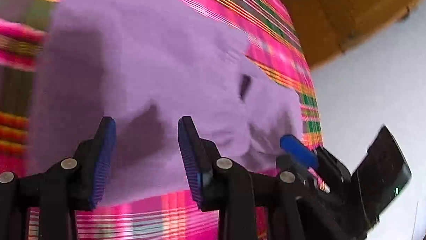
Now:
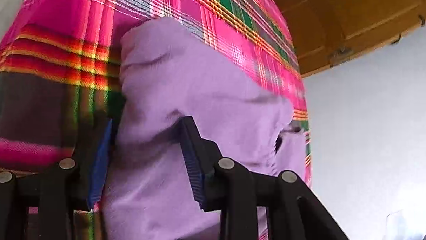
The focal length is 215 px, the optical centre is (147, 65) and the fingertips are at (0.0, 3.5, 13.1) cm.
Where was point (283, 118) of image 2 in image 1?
[231, 41]
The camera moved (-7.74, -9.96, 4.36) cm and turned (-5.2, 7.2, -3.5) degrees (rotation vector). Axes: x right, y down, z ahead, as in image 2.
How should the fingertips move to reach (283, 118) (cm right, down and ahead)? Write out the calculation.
In image 1: (231, 41)
Lens distortion: too large to triangulate
Depth by eye ≈ 19.2 cm
Right of the camera ≈ 14.6 cm
Down from the camera ≈ 5.7 cm
From the fingertips = (right, down, depth) - fingertips = (14.6, 5.7, 19.2) - (0.0, 3.5, 13.1) = (14.6, 2.2, 6.1) cm
Between the fingers? no
